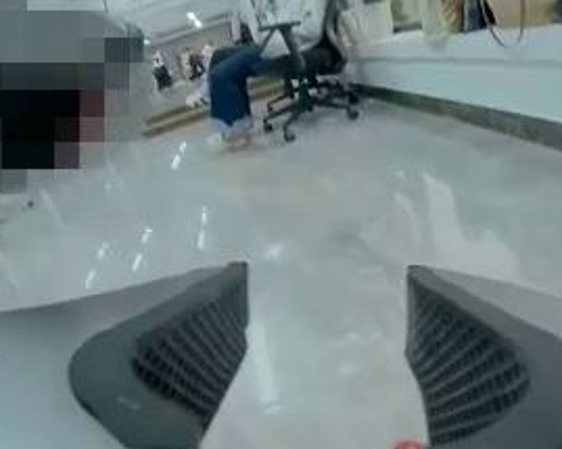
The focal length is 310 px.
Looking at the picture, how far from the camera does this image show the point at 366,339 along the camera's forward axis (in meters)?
0.613

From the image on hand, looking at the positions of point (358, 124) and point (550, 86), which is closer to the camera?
point (550, 86)

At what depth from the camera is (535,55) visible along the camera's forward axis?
651mm

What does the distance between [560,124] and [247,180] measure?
127.0cm

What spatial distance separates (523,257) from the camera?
0.584 m

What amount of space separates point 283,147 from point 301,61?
494 mm

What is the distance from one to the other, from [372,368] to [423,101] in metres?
1.357

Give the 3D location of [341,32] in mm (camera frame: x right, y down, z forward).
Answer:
(370, -1197, 1705)

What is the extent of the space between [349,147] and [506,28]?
2.815 ft

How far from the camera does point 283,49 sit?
5.068 ft

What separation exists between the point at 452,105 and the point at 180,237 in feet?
4.149

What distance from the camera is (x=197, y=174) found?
5.889 feet

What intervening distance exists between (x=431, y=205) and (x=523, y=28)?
62.1 cm

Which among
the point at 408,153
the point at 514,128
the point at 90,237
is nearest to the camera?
the point at 514,128

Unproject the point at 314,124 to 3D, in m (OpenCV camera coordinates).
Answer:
(0.207, -0.628, 1.932)

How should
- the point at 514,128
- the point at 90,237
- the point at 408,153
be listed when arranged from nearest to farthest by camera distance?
the point at 514,128 → the point at 408,153 → the point at 90,237

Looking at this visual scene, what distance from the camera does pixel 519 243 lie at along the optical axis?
2.026 feet

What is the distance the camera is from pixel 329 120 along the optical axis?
1905 mm

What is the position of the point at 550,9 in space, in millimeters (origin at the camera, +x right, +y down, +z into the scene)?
(771, -551, 549)

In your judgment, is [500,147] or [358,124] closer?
[500,147]

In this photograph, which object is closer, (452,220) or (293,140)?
(452,220)

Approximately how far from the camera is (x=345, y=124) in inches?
68.00

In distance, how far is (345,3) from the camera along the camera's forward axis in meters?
1.664
